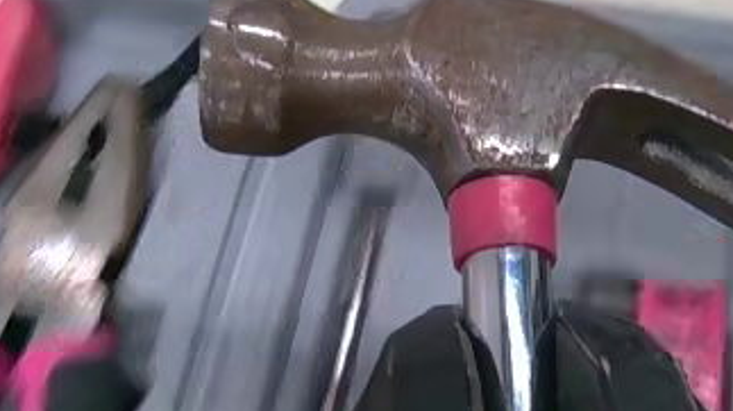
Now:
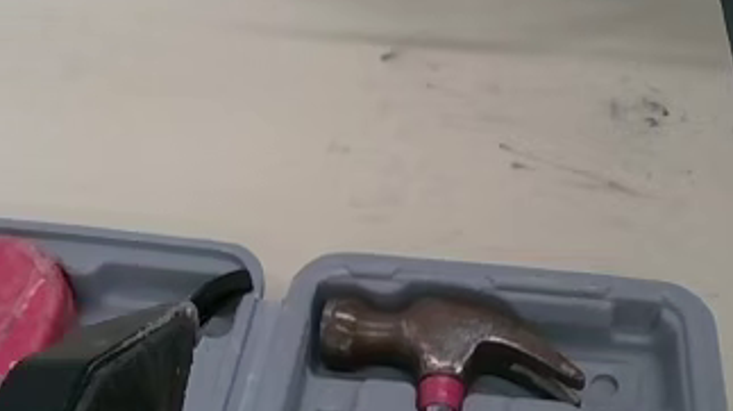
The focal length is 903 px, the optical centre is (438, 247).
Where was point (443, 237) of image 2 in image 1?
out of view
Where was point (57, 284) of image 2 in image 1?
[23, 5]
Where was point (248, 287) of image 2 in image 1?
hidden
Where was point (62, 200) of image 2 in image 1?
out of view
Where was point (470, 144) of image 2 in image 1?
out of view
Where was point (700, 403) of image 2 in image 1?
out of view
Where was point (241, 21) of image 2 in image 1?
out of view
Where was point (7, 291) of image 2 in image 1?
out of view
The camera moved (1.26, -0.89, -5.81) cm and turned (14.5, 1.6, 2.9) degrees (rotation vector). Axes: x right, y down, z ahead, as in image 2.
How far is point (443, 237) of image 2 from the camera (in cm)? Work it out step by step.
Match in image 1: out of view, so can't triangulate
Estimated depth ≈ 29.8 cm
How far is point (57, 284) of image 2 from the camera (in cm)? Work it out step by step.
Match in image 1: (23, 5)
Lens distortion: small
Without the rotation = (23, 5) rotated by (-14.5, -1.6, -2.9) degrees = (0, 259)
Parallax in x = 0 - 57 = -57 px
Pixels from centre = 0 - 438 = -438 px
Depth = (focal length × move right - pixels from centre × move ahead) / parallax = (903 × 1.26 - (-438) × (-5.81)) / (-57) = (1137.78 - 2544.78) / (-57) = -1407 / (-57) = 24.7 cm
